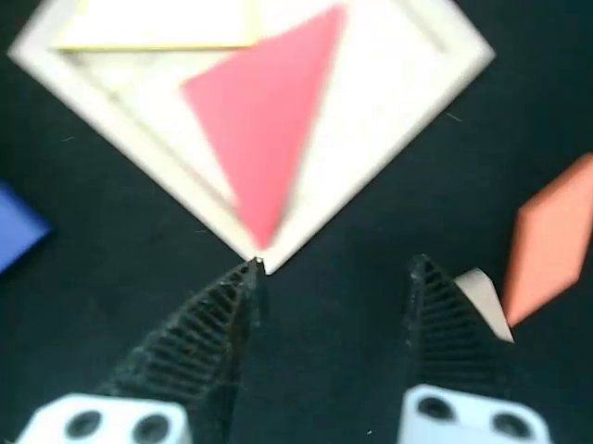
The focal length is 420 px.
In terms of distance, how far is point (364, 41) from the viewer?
15.9cm

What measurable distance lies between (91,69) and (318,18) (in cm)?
8.6

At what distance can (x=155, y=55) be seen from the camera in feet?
0.511

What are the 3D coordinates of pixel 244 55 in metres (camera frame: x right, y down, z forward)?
(-0.017, -0.060, 0.156)

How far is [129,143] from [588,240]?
194mm

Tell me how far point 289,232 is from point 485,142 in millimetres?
87

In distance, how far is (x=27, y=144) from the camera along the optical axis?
0.161 meters

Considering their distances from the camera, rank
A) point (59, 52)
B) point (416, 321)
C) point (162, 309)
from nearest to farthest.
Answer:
point (416, 321), point (59, 52), point (162, 309)

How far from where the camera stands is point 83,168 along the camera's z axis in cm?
16.5

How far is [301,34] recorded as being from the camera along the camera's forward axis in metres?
0.157

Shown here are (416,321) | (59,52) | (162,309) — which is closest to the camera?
(416,321)

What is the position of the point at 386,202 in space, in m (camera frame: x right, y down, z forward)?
(0.040, -0.006, 0.174)

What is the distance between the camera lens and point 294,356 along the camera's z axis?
188mm

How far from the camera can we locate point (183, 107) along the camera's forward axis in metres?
0.161

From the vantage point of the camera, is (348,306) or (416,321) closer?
(416,321)

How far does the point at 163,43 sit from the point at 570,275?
0.188 meters

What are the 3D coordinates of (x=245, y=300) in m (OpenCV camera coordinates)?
(-0.013, 0.023, 0.116)

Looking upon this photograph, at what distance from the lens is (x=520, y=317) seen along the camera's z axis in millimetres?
187

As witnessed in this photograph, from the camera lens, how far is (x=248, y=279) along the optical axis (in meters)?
0.120

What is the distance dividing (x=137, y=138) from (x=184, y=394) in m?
0.110

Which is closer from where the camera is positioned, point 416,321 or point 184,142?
point 416,321

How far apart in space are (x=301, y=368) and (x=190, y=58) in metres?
0.138

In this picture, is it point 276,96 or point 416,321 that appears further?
point 276,96
